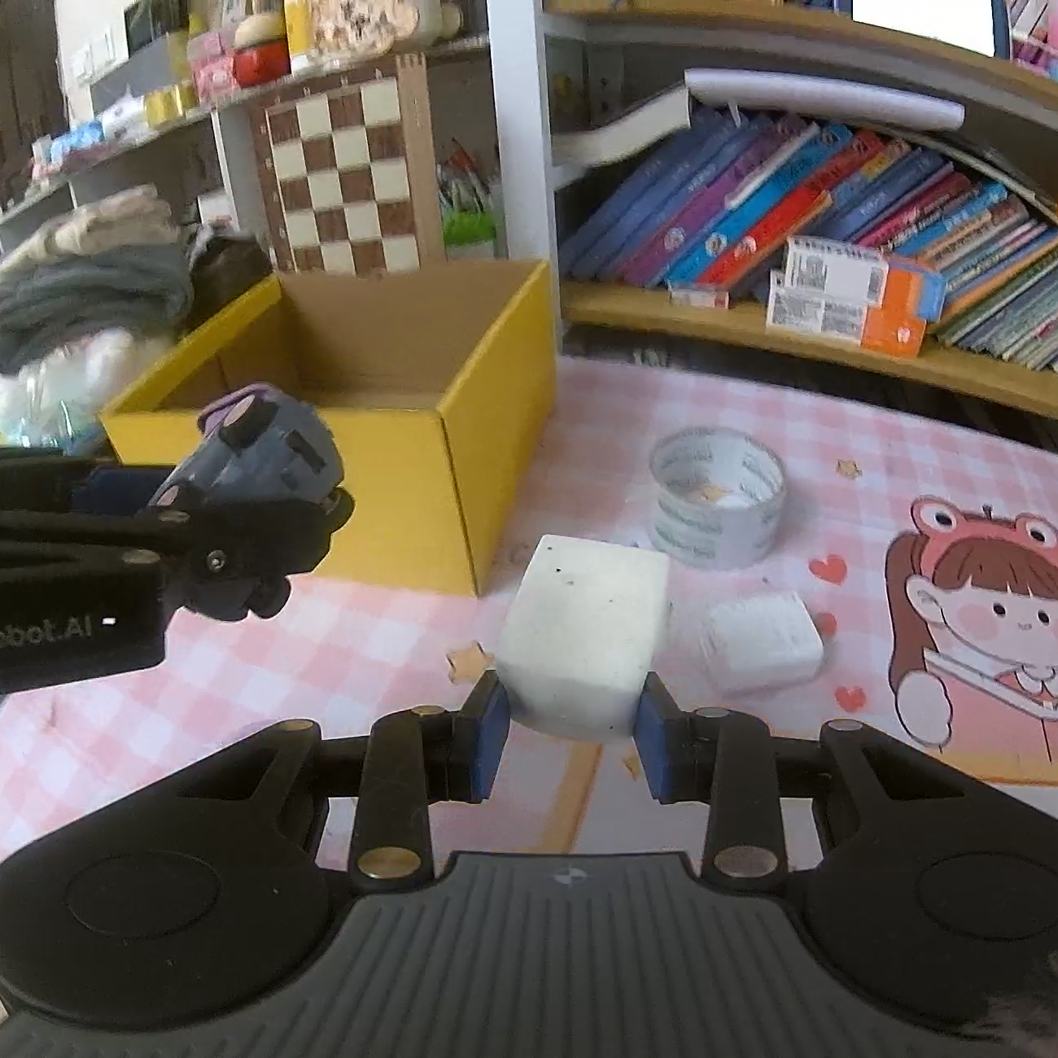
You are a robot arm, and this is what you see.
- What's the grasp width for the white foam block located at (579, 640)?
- Roughly 1.4 inches.
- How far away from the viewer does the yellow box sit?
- 18.8 inches.
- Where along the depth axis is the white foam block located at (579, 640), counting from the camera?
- I'd say 5.4 inches.
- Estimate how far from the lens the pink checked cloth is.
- That's 12.0 inches.
